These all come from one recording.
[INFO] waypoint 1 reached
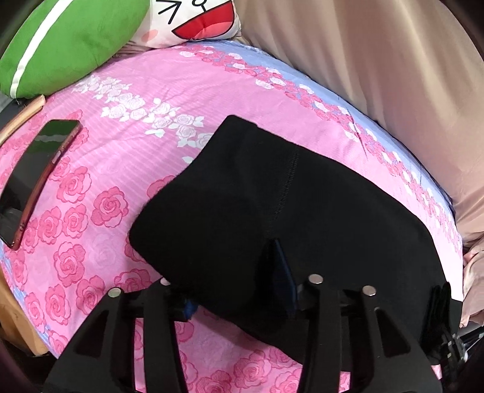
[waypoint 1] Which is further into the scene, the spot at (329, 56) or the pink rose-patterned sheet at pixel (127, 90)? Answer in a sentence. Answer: Of the spot at (329, 56) and the pink rose-patterned sheet at pixel (127, 90), the camera is farther from the spot at (329, 56).
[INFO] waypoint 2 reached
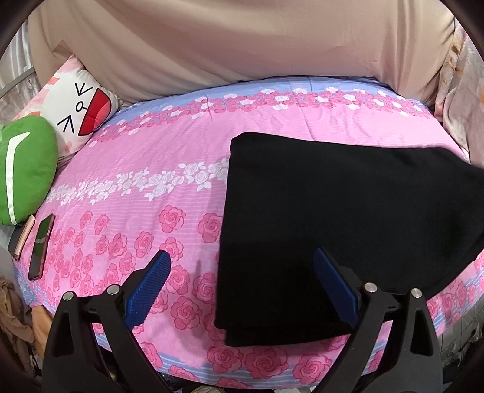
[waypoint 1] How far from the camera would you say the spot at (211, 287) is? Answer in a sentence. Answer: The camera sees the spot at (211, 287) at a depth of 99 millimeters.
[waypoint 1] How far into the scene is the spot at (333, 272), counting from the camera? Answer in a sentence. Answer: From where the picture was taken, the spot at (333, 272) is about 143 millimeters away.
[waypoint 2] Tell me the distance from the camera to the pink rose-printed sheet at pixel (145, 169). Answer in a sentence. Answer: The pink rose-printed sheet at pixel (145, 169) sits 308 millimeters from the camera.
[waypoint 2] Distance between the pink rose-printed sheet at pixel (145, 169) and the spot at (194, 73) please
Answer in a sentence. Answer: The pink rose-printed sheet at pixel (145, 169) and the spot at (194, 73) are 381 millimeters apart.
